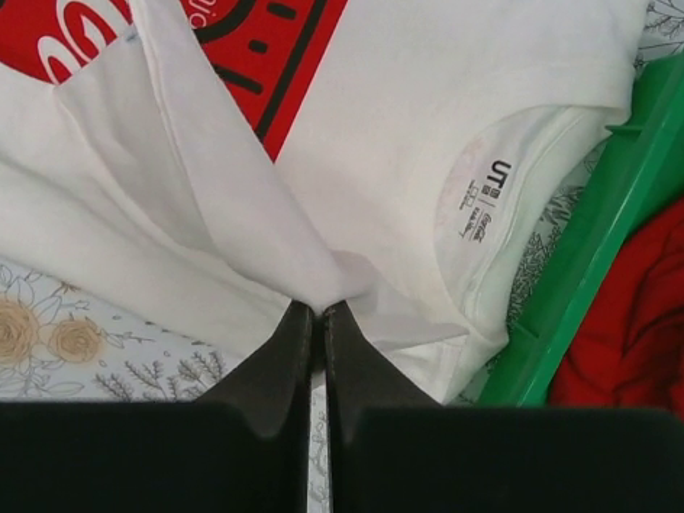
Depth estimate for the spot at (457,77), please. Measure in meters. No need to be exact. About 0.32 metres.
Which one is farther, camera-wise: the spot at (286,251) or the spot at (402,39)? The spot at (402,39).
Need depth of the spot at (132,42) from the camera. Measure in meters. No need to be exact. About 0.28 metres.
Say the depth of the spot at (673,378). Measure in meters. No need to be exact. About 0.34 metres.
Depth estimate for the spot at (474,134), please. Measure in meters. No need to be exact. About 0.33 metres.
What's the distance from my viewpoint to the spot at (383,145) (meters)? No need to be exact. About 0.32 metres.
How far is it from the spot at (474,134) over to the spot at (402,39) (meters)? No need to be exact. About 0.07 metres.
